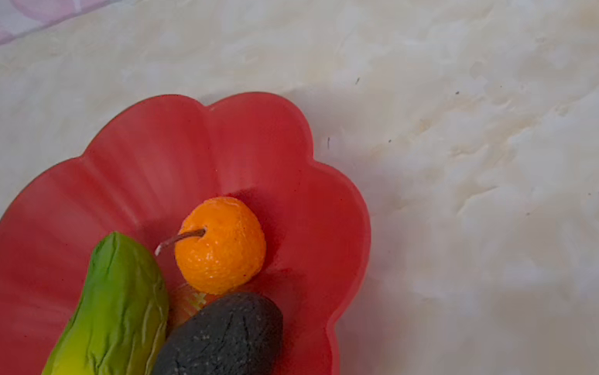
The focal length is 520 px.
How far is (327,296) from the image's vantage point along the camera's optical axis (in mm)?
254

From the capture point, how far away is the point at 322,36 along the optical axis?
0.401 metres

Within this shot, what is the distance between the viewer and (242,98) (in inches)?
12.60

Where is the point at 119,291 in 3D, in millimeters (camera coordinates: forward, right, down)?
(292, -93, 54)

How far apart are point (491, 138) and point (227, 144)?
159 millimetres

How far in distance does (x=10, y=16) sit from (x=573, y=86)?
55.5 cm

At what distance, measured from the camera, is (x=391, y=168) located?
315 millimetres

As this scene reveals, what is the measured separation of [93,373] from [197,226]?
0.086 meters

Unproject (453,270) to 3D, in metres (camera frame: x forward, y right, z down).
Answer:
(0.265, 0.083, 0.042)

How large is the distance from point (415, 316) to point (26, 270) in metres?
0.240

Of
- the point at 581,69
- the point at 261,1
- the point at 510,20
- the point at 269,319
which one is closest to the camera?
the point at 269,319

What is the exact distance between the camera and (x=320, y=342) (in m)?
0.235

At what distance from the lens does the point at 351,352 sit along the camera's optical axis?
0.873 feet

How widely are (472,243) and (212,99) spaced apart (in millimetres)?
230

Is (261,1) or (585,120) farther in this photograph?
(261,1)

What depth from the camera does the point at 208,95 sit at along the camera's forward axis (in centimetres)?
41.9

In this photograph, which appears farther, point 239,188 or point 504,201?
point 239,188

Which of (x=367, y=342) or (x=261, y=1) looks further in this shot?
(x=261, y=1)

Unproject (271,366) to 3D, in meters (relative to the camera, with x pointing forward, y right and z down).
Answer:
(0.263, -0.013, 0.087)

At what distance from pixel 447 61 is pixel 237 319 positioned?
0.671 ft

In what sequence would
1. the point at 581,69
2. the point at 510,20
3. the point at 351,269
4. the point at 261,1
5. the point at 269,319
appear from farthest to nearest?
the point at 261,1 > the point at 510,20 > the point at 581,69 > the point at 269,319 > the point at 351,269

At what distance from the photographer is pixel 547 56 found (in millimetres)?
309

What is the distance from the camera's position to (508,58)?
0.320 m
